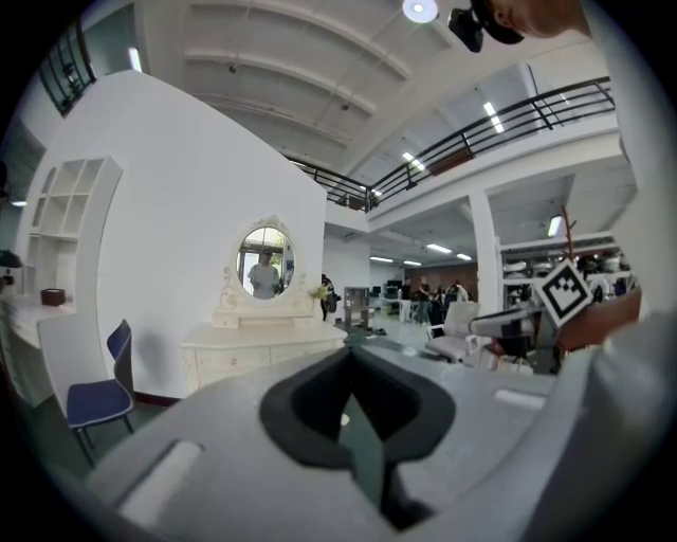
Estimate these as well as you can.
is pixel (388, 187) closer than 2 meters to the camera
Nope.

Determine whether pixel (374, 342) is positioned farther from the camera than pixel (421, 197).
Yep.

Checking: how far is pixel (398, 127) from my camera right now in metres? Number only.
2.80

